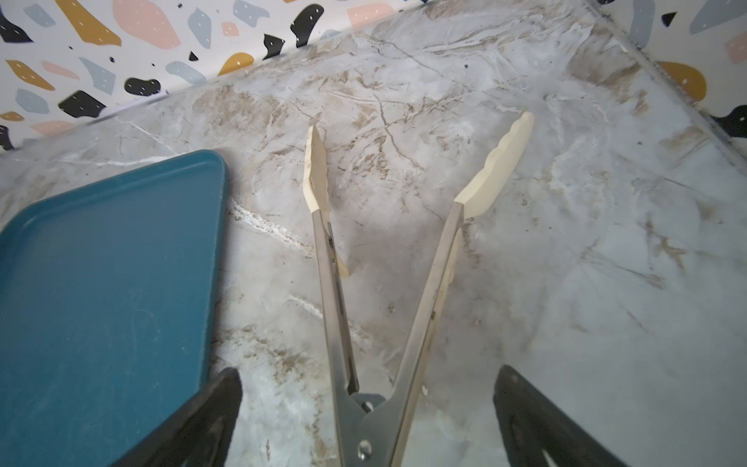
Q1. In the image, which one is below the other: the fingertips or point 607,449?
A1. Point 607,449.

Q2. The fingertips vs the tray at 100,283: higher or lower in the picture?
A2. Lower.

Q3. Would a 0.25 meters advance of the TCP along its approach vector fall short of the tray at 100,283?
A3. No.

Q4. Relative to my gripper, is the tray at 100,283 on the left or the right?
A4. left

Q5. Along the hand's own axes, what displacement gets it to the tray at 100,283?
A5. Left by 0.234 meters, down by 0.050 meters, forward by 0.119 meters.

